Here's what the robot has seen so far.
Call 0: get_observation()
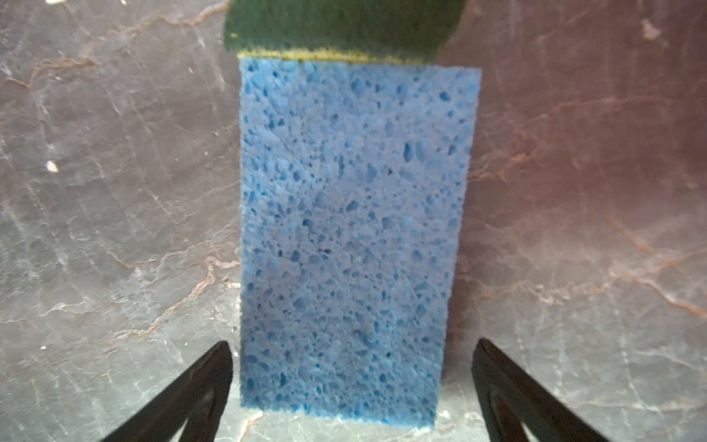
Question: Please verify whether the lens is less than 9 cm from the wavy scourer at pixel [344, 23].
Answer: Yep

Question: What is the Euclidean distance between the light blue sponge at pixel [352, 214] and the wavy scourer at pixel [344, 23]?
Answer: About 5.2 cm

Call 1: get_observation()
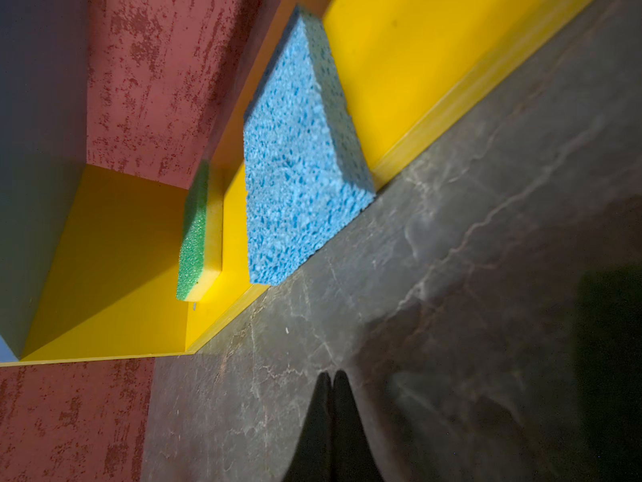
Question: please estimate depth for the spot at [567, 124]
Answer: About 6.4 cm

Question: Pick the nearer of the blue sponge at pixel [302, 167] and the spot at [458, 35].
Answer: The spot at [458, 35]

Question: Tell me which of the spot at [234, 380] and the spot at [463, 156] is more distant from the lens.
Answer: The spot at [234, 380]

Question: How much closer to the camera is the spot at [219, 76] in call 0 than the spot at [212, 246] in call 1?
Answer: 13.7 cm

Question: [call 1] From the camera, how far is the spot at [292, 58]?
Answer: About 13.5 cm

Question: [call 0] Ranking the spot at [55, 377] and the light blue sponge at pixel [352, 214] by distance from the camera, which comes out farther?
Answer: The spot at [55, 377]

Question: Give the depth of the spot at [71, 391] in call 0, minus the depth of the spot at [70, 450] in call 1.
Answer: -34.7 cm

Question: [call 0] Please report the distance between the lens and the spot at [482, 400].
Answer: About 9.0 cm

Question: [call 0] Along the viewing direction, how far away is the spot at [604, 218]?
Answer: About 9.4 cm

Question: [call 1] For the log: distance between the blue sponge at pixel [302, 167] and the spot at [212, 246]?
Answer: About 15.3 cm

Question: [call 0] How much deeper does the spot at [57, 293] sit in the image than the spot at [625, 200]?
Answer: About 2.1 cm

